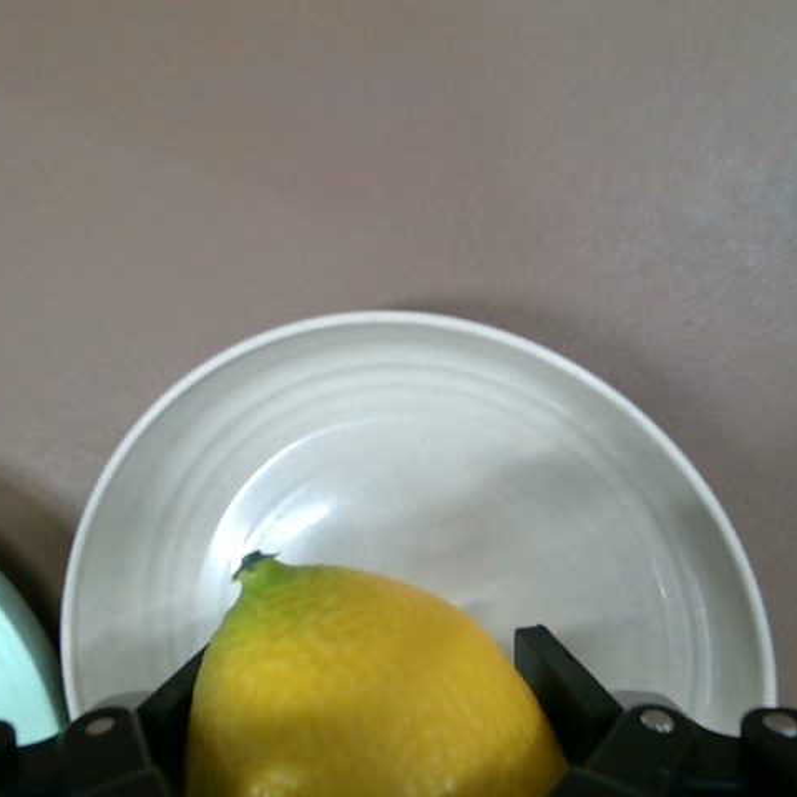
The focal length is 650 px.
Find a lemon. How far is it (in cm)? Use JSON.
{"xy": [347, 681], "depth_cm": 11.1}
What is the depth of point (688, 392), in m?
0.18
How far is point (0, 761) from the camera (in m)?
0.10
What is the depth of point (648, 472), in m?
0.17
